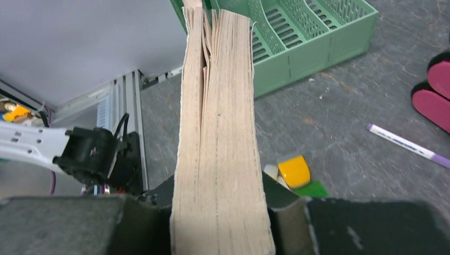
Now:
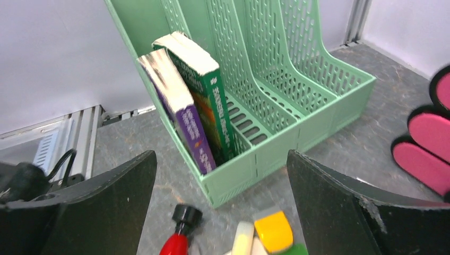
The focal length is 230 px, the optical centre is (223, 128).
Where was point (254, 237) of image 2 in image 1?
[278, 176]
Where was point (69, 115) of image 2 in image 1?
[115, 80]
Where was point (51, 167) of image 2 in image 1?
[111, 127]
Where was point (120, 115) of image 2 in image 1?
[157, 77]
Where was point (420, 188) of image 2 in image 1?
[435, 131]
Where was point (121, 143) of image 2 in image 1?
[162, 103]
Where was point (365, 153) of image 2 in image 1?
[385, 100]
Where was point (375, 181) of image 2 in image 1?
[390, 126]
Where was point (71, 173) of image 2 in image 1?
[128, 132]
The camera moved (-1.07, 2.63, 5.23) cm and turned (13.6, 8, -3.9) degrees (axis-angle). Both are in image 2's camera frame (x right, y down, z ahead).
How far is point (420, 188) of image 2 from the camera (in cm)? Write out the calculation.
Match in image 1: (435, 131)
Lens distortion: small
Without the rotation = (435, 131) rotated by (-13.6, -8, 3.9) degrees = (386, 196)
Disparity in x = 386 - 420 = -34 px
Pixels from centre = 386 - 223 = 163 px
Depth = (focal length * move right - pixels from centre * move ahead) / disparity = (230 * (-1.07) - 163 * 5.23) / (-34) = (-246.1 - 852.49) / (-34) = -1098.59 / (-34) = 32.3 cm
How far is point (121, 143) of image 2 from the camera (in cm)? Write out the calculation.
Match in image 1: (162, 103)
Lens distortion: small
Without the rotation = (162, 103) rotated by (-13.6, -8, 3.9) degrees = (126, 153)
Disparity in y = 153 - 143 = 10 px
Pixels from centre = 153 - 128 = 25 px
Depth = (focal length * move down - pixels from centre * move ahead) / disparity = (230 * 2.63 - 25 * 5.23) / 10 = (604.9 - 130.75) / 10 = 474.15 / 10 = 47.4 cm
